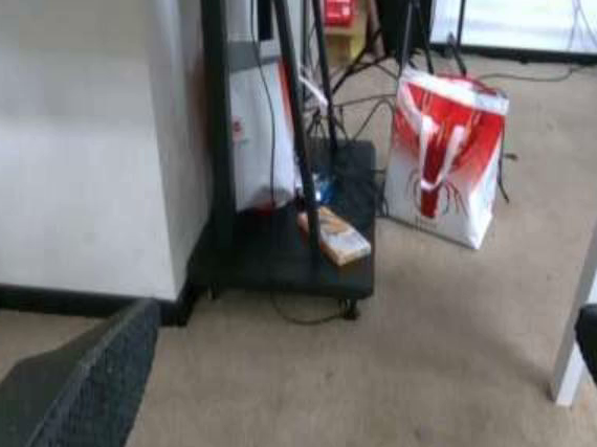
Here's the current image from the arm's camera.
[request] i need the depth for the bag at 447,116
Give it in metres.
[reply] 1.26 m
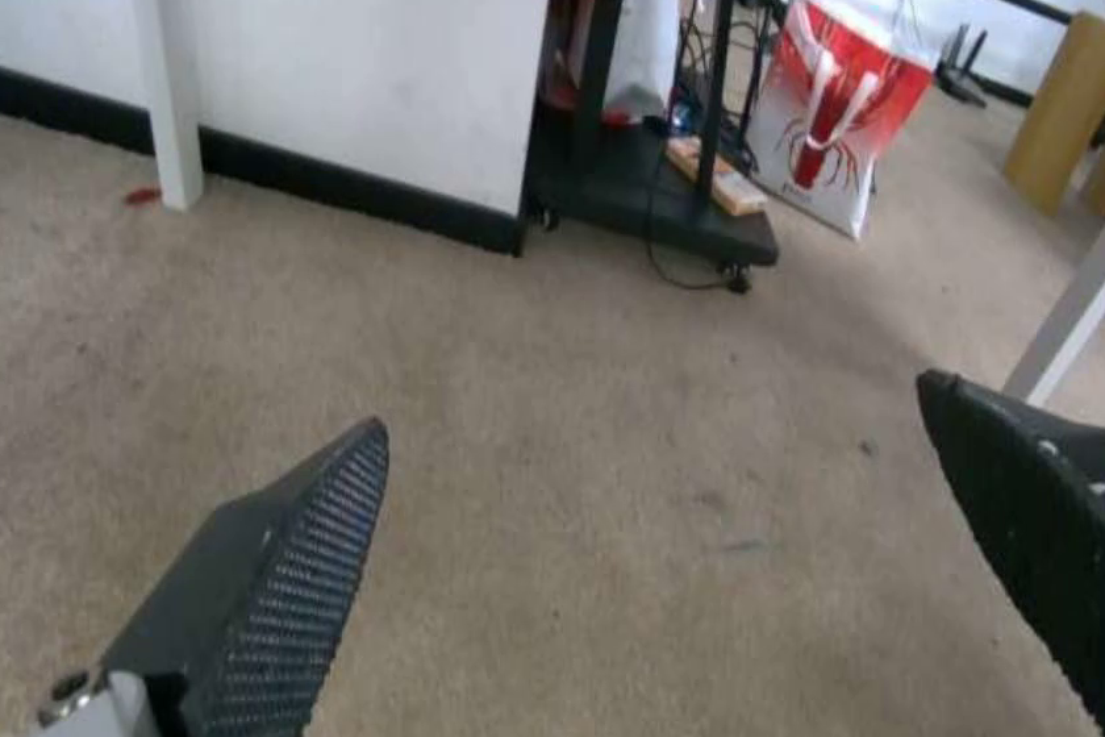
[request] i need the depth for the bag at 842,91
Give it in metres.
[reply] 1.22 m
